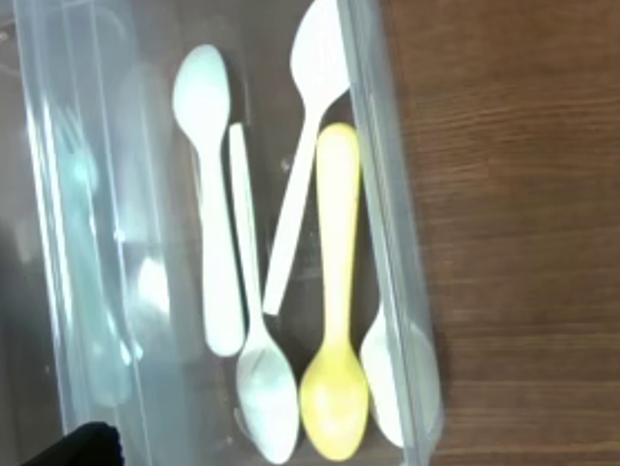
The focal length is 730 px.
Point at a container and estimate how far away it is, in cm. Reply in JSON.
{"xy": [7, 199], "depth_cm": 41.2}
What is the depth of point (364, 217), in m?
0.351
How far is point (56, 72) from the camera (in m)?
0.309
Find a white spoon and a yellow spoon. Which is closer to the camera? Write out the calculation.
White spoon: at (199, 88), depth: about 37.6 cm
Yellow spoon: at (333, 397), depth: about 33.9 cm
Compare the depths: 33.9 < 37.6
Closer: yellow spoon
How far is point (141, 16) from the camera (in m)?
0.388
